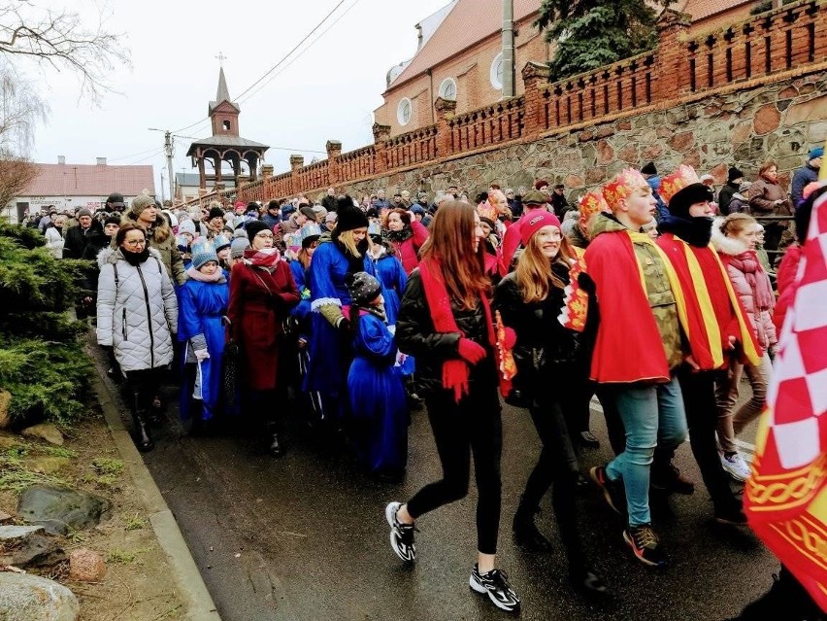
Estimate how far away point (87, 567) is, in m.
3.154
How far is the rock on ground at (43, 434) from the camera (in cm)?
492.6
